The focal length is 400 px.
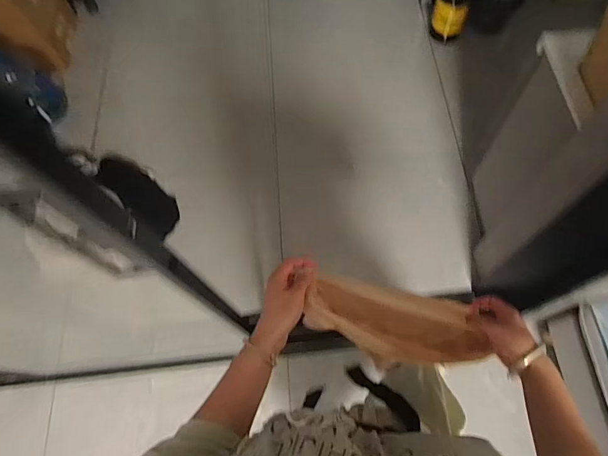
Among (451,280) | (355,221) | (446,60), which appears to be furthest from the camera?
(446,60)

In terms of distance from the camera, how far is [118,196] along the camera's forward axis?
1.71 meters

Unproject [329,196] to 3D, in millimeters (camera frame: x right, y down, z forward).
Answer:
(110, -134, 1706)

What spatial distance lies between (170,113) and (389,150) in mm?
1106

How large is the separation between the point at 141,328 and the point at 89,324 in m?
0.23

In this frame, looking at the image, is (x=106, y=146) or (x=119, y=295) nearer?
(x=119, y=295)

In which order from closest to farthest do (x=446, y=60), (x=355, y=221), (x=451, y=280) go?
(x=451, y=280)
(x=355, y=221)
(x=446, y=60)

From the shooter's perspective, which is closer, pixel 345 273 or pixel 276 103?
pixel 345 273

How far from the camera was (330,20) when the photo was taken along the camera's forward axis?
89.33 inches

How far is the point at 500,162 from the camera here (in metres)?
1.23

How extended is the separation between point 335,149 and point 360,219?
0.34 m

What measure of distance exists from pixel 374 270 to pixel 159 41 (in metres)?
1.64

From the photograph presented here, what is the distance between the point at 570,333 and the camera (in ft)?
3.78

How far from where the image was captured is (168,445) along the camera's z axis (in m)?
0.43

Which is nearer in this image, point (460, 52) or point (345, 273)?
point (345, 273)

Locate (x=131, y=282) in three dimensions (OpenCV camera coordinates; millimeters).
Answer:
(-622, 199, 1537)

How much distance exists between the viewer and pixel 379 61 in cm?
194.0

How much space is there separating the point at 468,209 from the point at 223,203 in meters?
1.00

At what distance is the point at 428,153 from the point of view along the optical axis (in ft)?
5.44

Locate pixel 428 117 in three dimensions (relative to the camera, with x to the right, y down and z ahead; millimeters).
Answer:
(547, -483, 1723)

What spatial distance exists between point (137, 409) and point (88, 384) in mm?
209

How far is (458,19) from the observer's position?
1808 millimetres

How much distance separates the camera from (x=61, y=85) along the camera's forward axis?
2.09 m
